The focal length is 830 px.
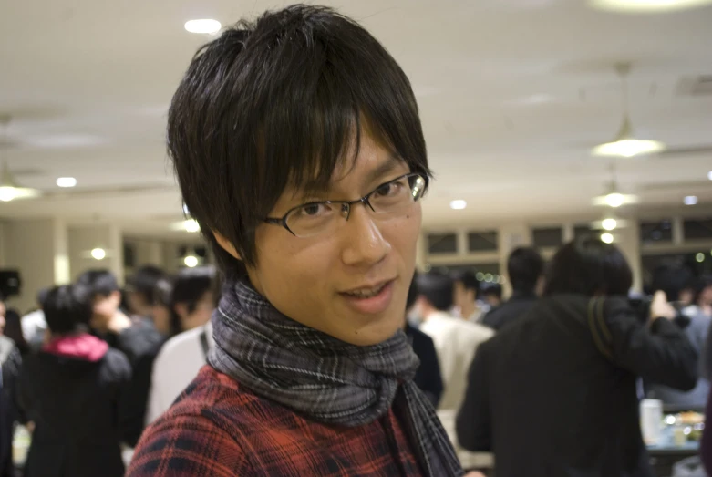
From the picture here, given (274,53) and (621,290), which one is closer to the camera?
(274,53)

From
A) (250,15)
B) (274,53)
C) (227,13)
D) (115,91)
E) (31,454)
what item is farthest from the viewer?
(115,91)

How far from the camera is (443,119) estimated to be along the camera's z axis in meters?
8.17

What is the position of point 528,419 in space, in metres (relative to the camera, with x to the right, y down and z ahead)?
(0.60, 0.63, 2.91)

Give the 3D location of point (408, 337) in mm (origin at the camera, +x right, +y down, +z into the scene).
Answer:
(77, 143, 1211)

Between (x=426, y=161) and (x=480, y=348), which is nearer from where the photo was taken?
(x=426, y=161)

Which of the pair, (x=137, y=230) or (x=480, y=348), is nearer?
(x=480, y=348)

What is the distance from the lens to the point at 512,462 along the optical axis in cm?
296

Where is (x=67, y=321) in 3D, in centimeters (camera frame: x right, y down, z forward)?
(-139, 40, 402)

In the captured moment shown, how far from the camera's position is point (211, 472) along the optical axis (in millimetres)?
746

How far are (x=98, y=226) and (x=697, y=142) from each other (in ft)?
38.8

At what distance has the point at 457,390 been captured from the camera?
4867 mm

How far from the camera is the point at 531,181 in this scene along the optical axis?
13.1 meters

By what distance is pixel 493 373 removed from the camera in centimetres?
301

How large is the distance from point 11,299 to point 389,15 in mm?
12325

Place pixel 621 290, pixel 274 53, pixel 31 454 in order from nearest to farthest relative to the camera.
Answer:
pixel 274 53 < pixel 621 290 < pixel 31 454

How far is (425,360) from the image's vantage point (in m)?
3.75

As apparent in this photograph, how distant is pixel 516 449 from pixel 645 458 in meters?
0.43

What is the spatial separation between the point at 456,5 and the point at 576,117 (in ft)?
12.9

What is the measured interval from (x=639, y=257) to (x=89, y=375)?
1689 centimetres

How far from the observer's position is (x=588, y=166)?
11.7m

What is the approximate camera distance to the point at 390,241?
2.85ft

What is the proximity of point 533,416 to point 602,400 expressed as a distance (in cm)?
25
